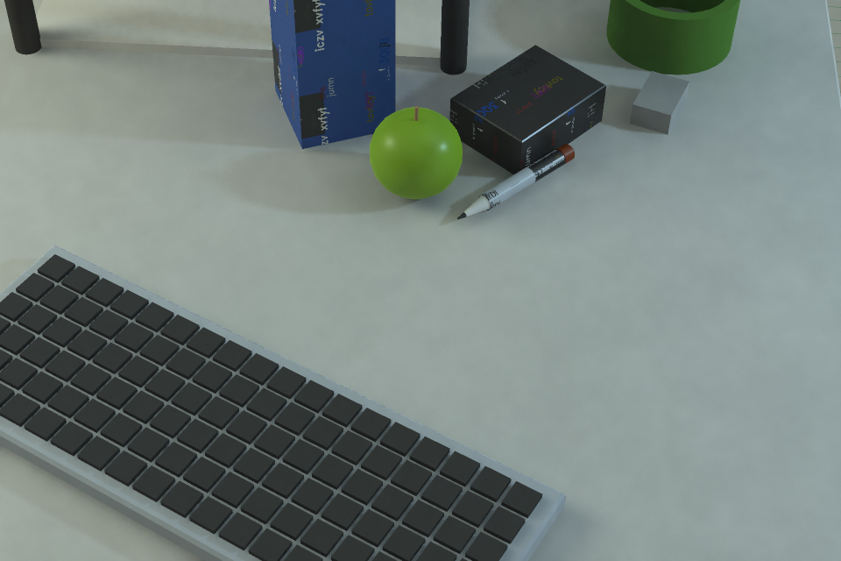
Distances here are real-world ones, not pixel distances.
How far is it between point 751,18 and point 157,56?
0.447m

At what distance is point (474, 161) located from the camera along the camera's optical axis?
97.8cm

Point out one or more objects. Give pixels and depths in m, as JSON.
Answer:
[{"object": "box", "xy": [526, 109], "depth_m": 0.967}, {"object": "block", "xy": [659, 102], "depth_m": 0.998}]

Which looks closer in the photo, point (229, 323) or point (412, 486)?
point (412, 486)

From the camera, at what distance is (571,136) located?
38.93 inches

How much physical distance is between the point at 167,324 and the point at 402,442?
0.533 ft

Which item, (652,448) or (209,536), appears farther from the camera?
(652,448)

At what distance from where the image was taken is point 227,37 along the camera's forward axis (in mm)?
1061

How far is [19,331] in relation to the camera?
0.841 meters

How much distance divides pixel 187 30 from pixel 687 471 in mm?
508

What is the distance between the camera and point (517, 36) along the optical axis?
1079 millimetres

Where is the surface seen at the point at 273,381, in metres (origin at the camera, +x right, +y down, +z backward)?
(-0.083, 0.057, -0.817)

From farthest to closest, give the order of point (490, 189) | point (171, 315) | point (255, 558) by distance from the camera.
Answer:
point (490, 189) → point (171, 315) → point (255, 558)

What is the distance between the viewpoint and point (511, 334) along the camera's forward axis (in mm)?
868

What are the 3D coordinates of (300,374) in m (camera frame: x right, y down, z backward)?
(-0.068, 0.054, -0.825)

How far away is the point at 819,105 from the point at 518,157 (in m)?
0.234

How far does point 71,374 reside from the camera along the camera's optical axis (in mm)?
819

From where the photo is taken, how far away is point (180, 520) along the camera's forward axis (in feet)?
2.473
